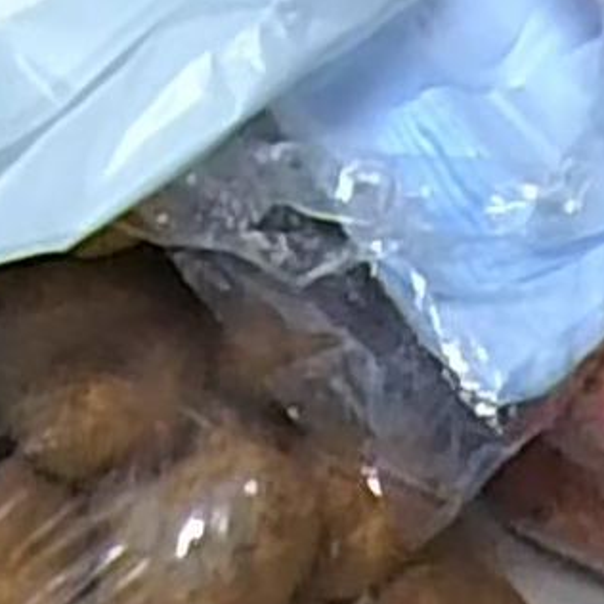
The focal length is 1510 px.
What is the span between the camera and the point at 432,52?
16.60 inches

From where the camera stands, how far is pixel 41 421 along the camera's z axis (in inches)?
15.44

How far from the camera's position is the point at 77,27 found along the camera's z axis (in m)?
0.347

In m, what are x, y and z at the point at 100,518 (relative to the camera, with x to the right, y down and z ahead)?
(-0.053, 0.056, 0.401)

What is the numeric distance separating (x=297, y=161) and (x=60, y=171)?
0.059m

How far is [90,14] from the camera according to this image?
0.348 meters

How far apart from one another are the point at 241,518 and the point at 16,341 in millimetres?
76

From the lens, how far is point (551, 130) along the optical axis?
1.392 ft

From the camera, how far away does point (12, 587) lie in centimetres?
39.9

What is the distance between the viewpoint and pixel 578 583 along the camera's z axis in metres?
0.562

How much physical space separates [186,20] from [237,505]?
0.136 meters

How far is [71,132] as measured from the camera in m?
0.337

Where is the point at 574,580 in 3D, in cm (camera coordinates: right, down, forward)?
(9.9, 10.0, 56.2)

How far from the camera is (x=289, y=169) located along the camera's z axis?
0.357 meters

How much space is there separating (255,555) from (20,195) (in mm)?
128

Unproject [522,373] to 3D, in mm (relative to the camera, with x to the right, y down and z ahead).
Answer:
(54, 17, 373)
